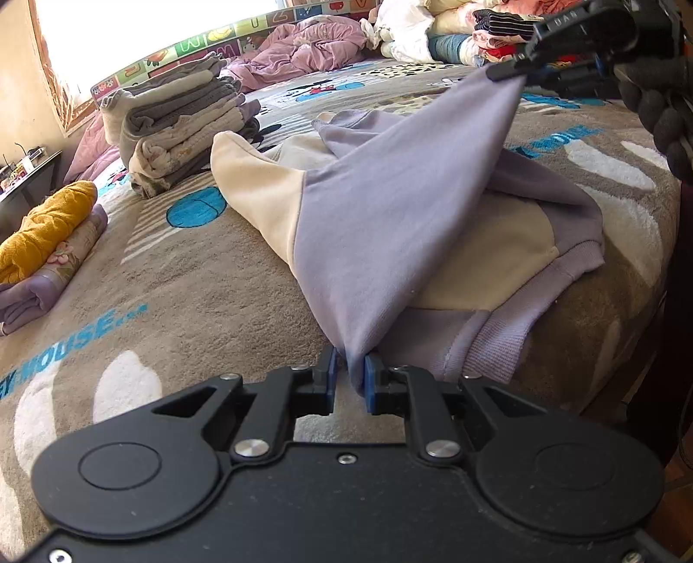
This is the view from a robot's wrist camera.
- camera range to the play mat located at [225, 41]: 1286 mm
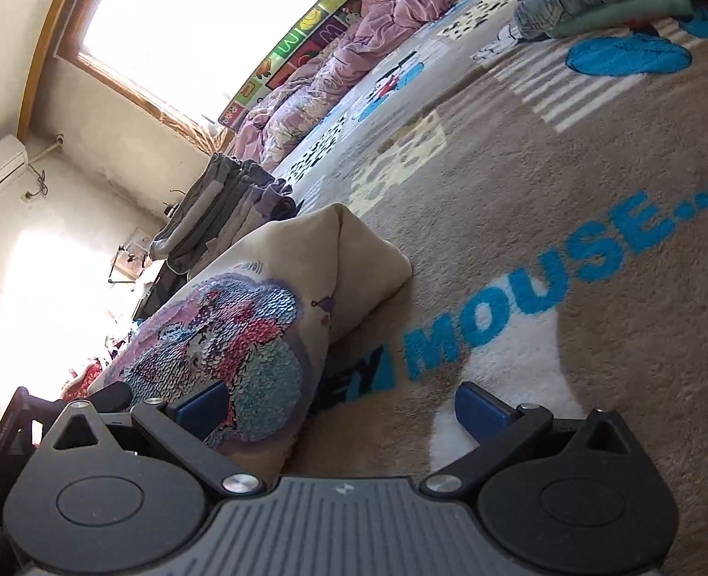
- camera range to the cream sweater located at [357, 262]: 209 mm
